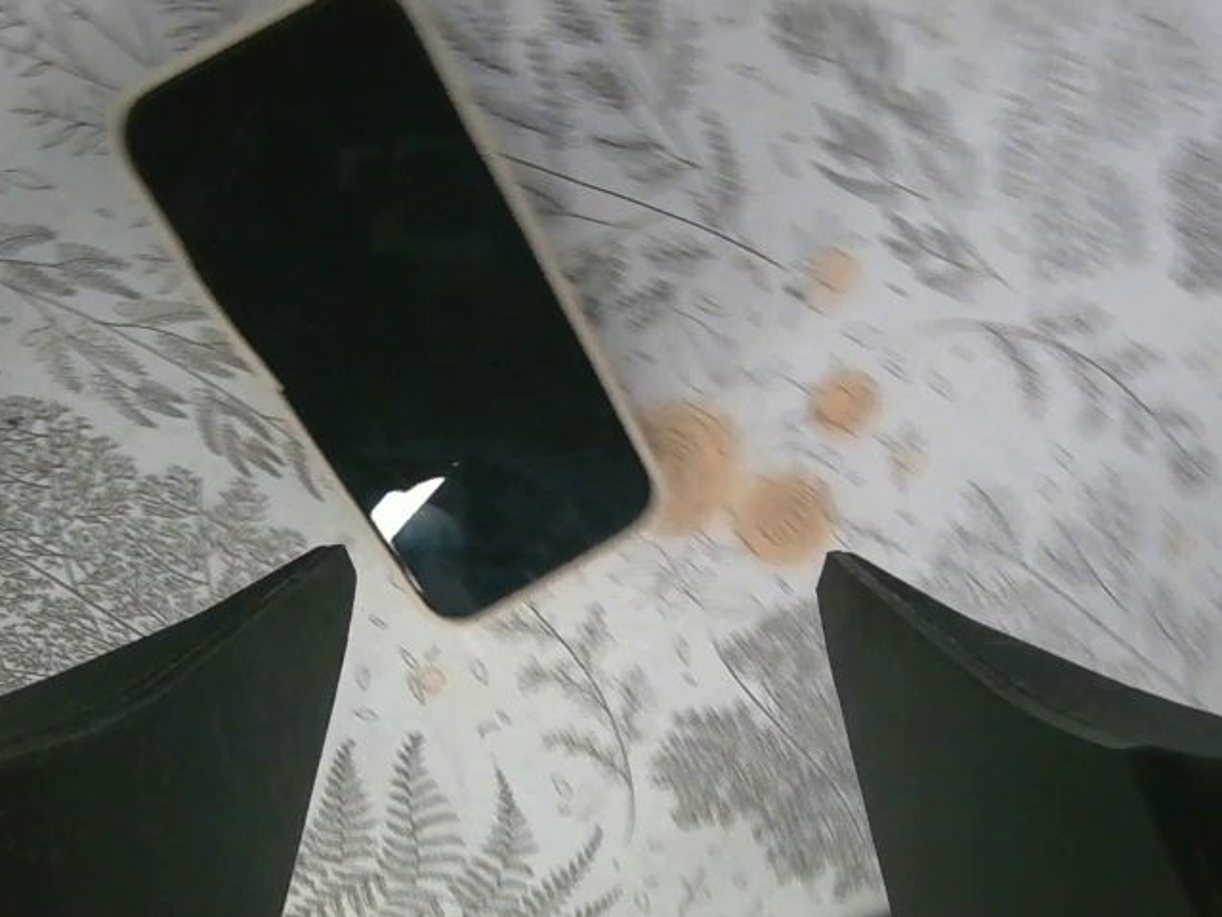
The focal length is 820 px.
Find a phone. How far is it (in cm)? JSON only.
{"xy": [331, 195], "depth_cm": 18.6}
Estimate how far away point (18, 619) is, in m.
0.210
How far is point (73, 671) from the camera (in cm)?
9.2
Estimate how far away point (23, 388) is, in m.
0.194
